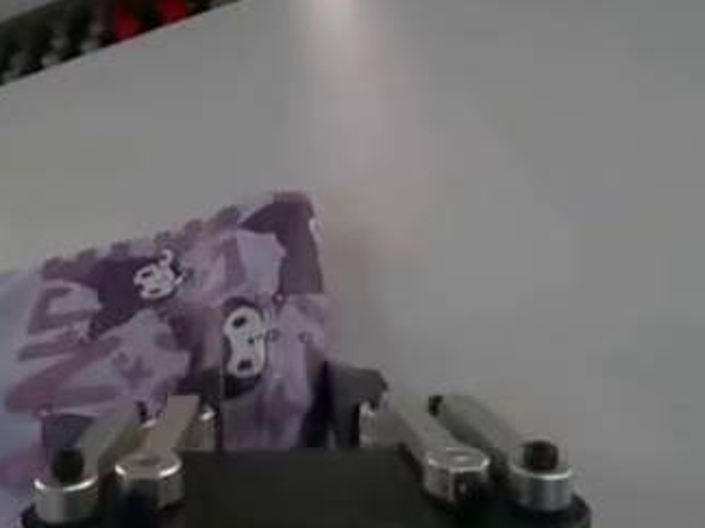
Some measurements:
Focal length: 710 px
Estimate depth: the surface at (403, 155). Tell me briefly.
Maybe 311 millimetres.
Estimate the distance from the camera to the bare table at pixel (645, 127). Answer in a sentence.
The camera is 286 millimetres from the bare table at pixel (645, 127).
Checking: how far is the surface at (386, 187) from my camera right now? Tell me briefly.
Approximately 299 millimetres.
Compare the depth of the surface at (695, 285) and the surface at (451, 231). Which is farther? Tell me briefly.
That's the surface at (451, 231).
